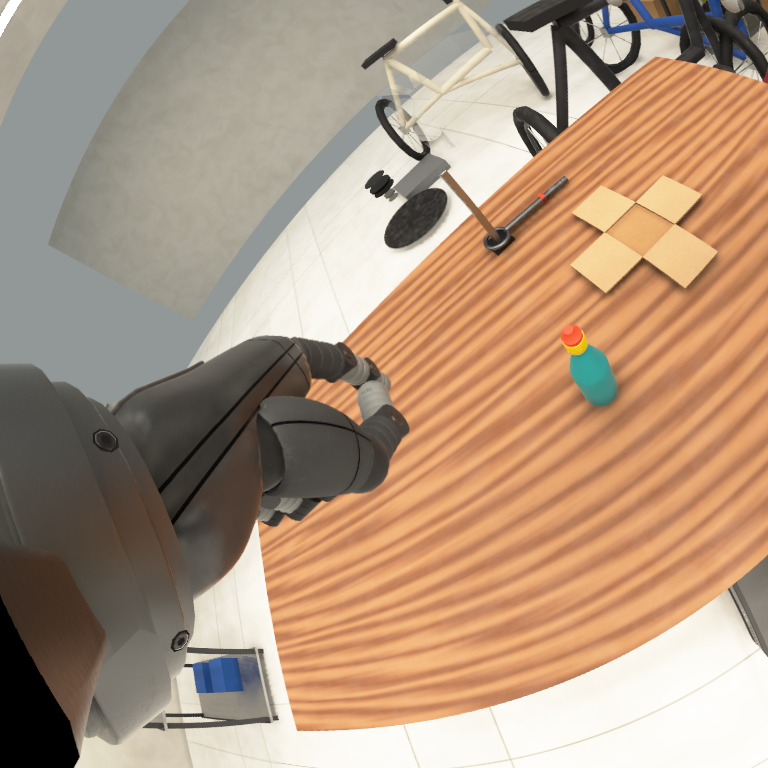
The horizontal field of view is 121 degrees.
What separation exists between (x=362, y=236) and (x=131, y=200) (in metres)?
5.99

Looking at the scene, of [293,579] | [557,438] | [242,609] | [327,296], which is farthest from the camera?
[327,296]

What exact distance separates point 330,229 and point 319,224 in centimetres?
44.1

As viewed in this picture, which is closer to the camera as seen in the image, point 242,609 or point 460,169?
point 242,609

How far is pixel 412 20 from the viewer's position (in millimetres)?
4456

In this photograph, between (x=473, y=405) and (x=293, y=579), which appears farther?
(x=293, y=579)

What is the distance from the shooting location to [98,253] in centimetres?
582.4

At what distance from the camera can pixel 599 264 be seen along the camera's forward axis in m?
0.54

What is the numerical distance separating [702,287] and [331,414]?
621mm

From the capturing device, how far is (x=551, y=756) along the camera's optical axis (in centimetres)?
67.9

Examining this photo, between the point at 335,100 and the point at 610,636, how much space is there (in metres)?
7.79

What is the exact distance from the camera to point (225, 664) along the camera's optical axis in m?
1.81

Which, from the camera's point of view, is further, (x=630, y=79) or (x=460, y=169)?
(x=460, y=169)

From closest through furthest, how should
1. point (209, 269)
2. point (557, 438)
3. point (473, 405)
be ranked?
1. point (557, 438)
2. point (473, 405)
3. point (209, 269)

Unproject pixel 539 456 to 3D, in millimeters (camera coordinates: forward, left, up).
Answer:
(518, -241, -112)

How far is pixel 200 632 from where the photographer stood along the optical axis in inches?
98.75

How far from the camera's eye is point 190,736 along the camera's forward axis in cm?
204.0

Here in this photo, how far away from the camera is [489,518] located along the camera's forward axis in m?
0.54

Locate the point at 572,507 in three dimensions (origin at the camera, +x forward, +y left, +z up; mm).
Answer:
(450, -270, -177)

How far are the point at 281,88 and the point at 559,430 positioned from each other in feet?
24.46

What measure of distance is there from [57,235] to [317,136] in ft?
19.88

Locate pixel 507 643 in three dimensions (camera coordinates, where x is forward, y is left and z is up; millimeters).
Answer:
(420, -183, -385)

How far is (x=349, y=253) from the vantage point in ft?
10.03
